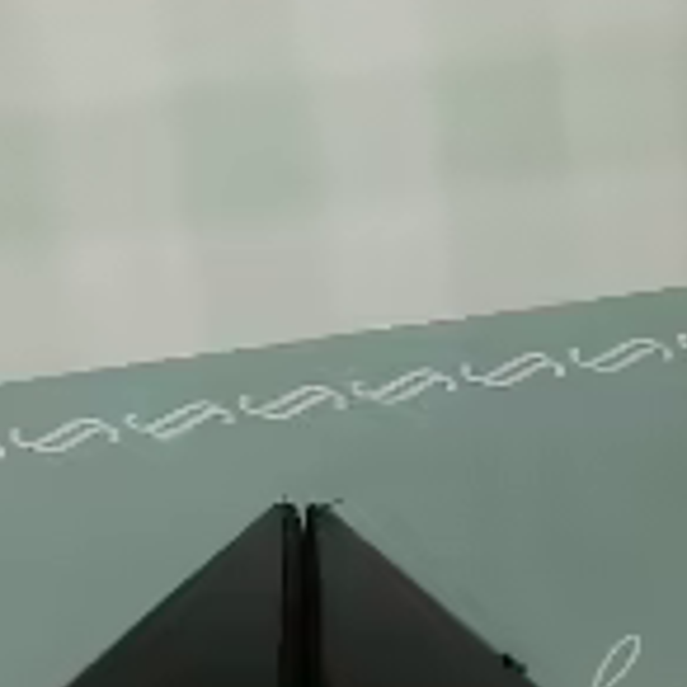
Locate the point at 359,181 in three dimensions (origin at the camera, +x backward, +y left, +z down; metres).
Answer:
(-0.339, -0.005, -0.048)

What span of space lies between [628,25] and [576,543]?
6.27 inches

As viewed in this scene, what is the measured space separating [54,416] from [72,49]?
10.7 cm

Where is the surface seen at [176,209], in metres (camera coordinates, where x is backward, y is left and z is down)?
(-0.334, 0.049, -0.040)

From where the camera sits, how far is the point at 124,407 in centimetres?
33.7

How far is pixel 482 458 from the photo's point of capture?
35.1 centimetres

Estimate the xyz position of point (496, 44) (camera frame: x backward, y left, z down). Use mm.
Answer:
(-339, -45, -89)

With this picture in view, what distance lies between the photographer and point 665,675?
1.195 ft

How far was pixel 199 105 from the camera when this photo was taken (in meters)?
0.331

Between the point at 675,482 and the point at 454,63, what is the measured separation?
0.484 ft

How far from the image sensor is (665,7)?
0.343m

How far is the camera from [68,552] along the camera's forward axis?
0.339 m

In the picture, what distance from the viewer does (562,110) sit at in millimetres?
343

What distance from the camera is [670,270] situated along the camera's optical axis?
352 mm

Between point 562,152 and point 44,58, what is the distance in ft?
0.509

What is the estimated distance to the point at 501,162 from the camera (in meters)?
0.343

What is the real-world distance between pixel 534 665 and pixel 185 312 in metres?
0.157

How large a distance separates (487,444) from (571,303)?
0.051 m
